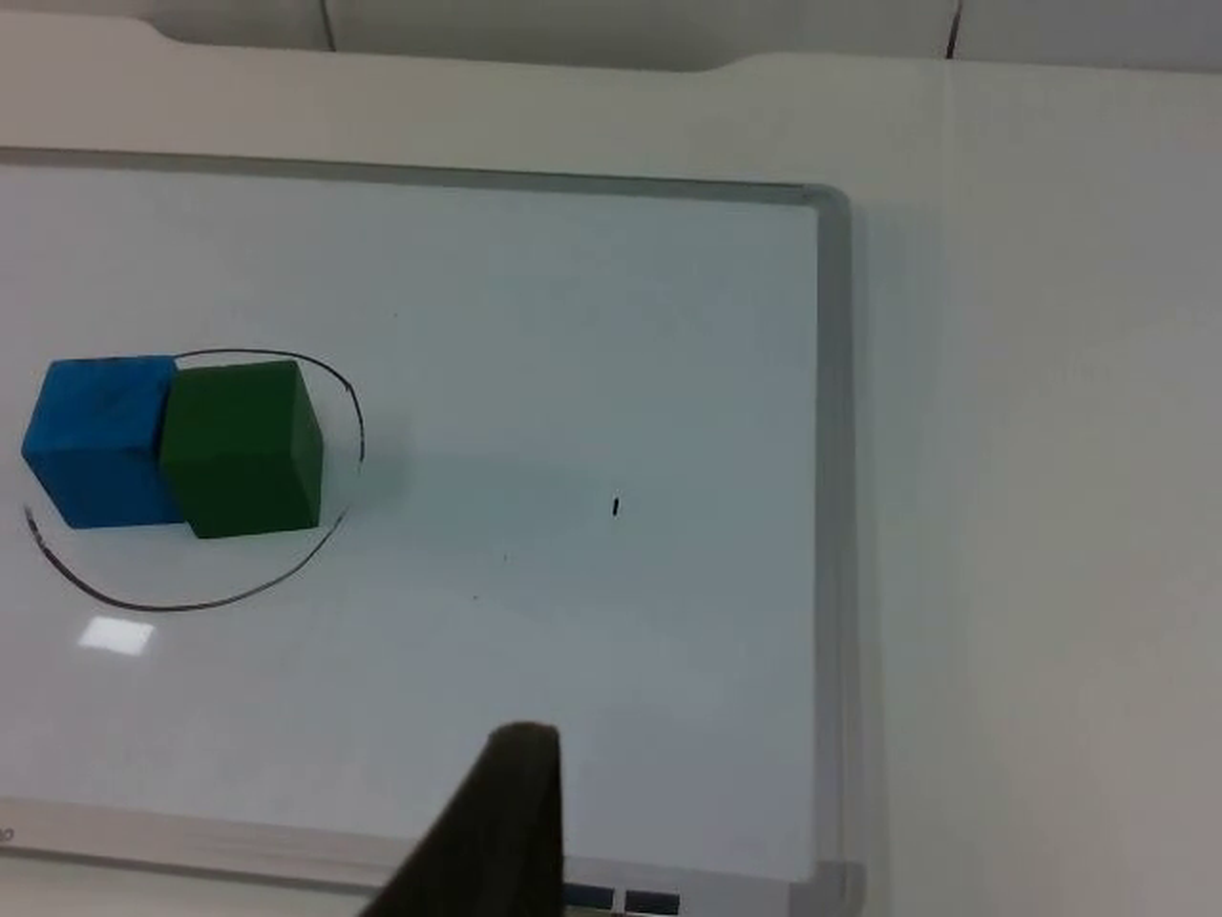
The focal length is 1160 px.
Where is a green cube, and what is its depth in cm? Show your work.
Location: (239, 459)
Edges: (233, 365), (247, 534)
Span in the image = √((247 − 233)² + (534 − 365)²) = 170 px
Real span ≈ 6.8 cm
Distance from the camera = focal length × real span / span in the image = 1160 × 6.8 / 170 = 46.4 cm
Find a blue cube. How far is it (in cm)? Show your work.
Location: (96, 425)
Edges: (96, 360), (102, 526)
Span in the image = √((102 − 96)² + (526 − 360)²) = 166 px
Real span ≈ 6.7 cm
Distance from the camera = focal length × real span / span in the image = 1160 × 6.7 / 166 = 46.8 cm
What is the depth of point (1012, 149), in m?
0.631
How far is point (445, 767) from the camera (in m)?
0.408
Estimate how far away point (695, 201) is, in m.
0.605
